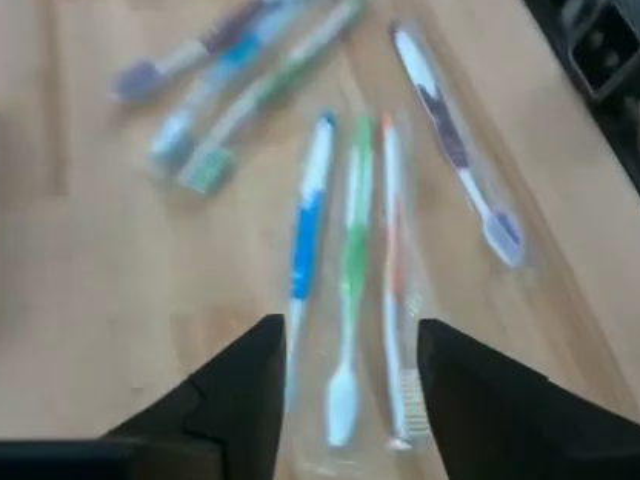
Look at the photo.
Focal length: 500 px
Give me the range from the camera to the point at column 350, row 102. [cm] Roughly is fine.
I'd say 34 centimetres.
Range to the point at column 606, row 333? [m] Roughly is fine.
I'd say 0.28 metres.
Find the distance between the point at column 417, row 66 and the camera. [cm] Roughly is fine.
It's about 36 centimetres away.
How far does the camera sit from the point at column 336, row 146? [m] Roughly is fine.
0.32 metres.
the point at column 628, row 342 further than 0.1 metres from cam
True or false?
True.
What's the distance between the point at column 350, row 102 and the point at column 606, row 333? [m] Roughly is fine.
Looks like 0.21 metres.
